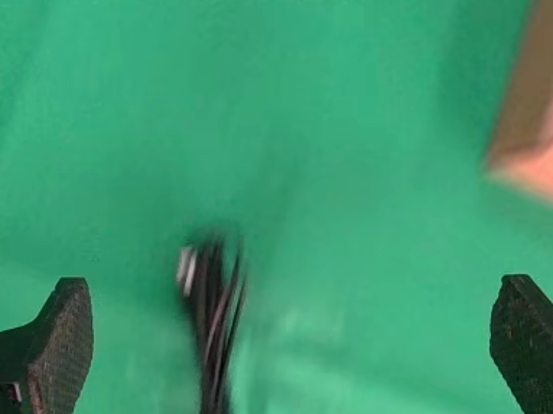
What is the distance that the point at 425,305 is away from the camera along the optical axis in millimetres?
352

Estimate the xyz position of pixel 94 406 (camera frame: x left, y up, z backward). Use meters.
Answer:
(0.088, -0.096, -0.292)

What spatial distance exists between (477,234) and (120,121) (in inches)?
8.16

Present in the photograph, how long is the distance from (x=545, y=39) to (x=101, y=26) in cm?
23.7

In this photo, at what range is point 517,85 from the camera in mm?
369

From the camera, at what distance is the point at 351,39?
0.348m

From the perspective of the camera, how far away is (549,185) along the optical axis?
366 mm

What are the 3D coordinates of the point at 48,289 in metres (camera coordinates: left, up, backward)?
(0.107, -0.039, -0.290)

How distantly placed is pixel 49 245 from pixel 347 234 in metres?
0.152

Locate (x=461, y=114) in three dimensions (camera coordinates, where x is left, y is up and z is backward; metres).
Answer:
(-0.104, 0.052, -0.367)

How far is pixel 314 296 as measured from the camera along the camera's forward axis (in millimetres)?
332

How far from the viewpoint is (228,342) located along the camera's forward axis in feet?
1.024

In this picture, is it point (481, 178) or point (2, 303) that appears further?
point (481, 178)

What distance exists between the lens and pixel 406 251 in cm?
35.1

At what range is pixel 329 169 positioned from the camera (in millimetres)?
339

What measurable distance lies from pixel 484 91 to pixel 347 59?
0.283 ft

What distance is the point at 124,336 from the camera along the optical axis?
11.78 inches

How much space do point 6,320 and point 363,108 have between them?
0.211 metres

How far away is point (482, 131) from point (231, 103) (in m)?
0.148

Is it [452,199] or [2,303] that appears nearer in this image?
[2,303]
